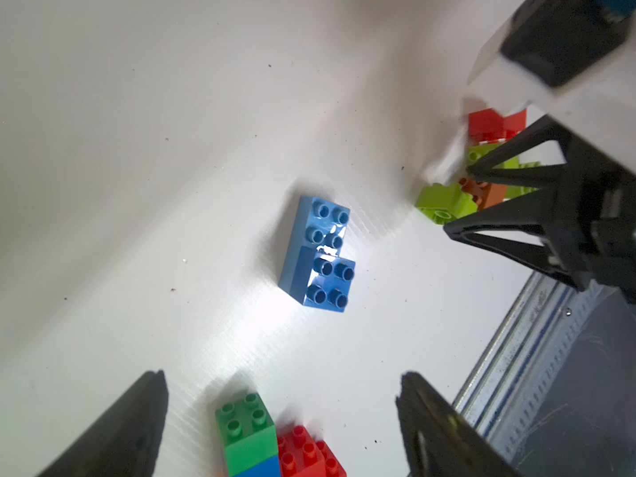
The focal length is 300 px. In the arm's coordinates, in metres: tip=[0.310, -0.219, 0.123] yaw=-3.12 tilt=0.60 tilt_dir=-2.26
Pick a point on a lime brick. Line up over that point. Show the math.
Lime brick: at (246, 427)
Where the gripper would land: (216, 298)
Offset right in the picture ≈ 0.014 m
Offset up in the picture ≈ -0.070 m
Picture right, in the arm's axes = (cos(yaw), sin(yaw)) = (cos(-3.12), sin(-3.12)) = (-1.000, -0.022)
Picture up, in the arm's axes = (-sin(yaw), cos(yaw)) = (0.022, -1.000)
Move = offset right · picture right + offset up · picture up = 0.014 · (-1.000, -0.022) + (-0.070) · (0.022, -1.000) = (-0.016, 0.070) m
New position = tip + move = (0.310, -0.219) + (-0.016, 0.070) = (0.294, -0.149) m
Distance to move = √((-0.016)² + 0.070²) = 0.072 m
Lined up already (within 0.02 m)? 0.072 ≥ 0.02, so no
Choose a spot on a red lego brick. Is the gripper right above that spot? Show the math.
Red lego brick: at (303, 461)
Where the gripper would land: (216, 298)
Offset right in the picture ≈ 0.054 m
Offset up in the picture ≈ -0.105 m
Picture right, in the arm's axes = (cos(yaw), sin(yaw)) = (cos(-3.12), sin(-3.12)) = (-1.000, -0.022)
Picture up, in the arm's axes = (-sin(yaw), cos(yaw)) = (0.022, -1.000)
Move = offset right · picture right + offset up · picture up = 0.054 · (-1.000, -0.022) + (-0.105) · (0.022, -1.000) = (-0.056, 0.104) m
New position = tip + move = (0.310, -0.219) + (-0.056, 0.104) = (0.254, -0.115) m
Distance to move = √((-0.056)² + 0.104²) = 0.118 m
Lined up (within 0.02 m)? 0.118 ≥ 0.02, so no
